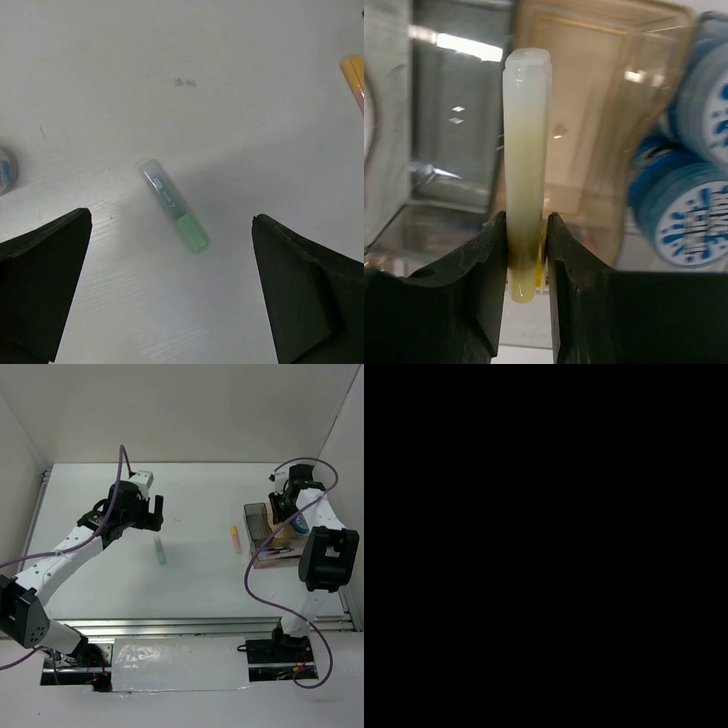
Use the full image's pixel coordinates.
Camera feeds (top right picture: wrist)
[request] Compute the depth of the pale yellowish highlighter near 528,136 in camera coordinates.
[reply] About 9.9 centimetres from the camera.
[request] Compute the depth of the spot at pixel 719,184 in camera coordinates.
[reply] About 15.8 centimetres from the camera.
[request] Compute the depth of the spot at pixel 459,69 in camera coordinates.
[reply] About 19.5 centimetres from the camera.
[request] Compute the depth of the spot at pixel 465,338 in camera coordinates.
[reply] About 6.7 centimetres from the camera.
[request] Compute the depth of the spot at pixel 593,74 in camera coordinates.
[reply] About 20.2 centimetres from the camera.
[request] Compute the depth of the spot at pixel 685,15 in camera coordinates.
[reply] About 13.3 centimetres from the camera.
